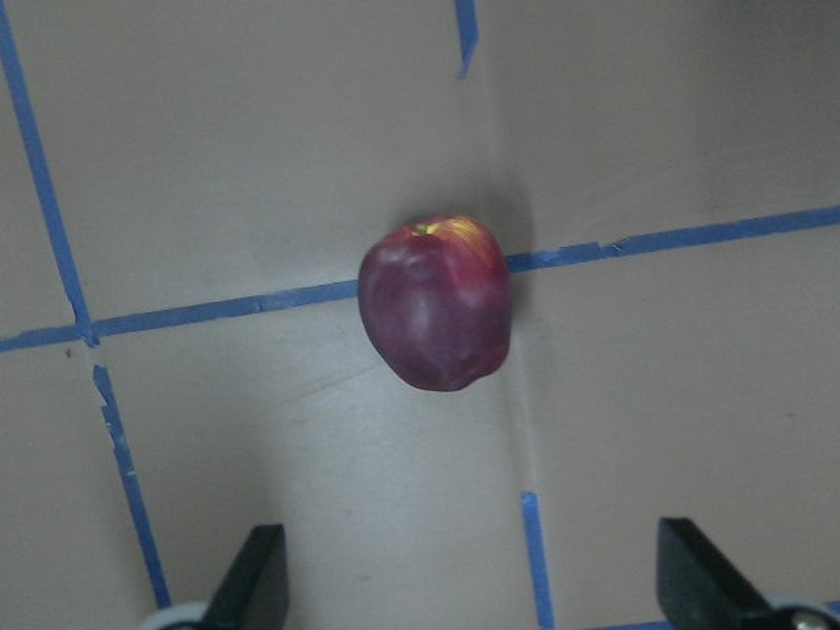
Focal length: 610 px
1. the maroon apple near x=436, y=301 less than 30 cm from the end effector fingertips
Yes.
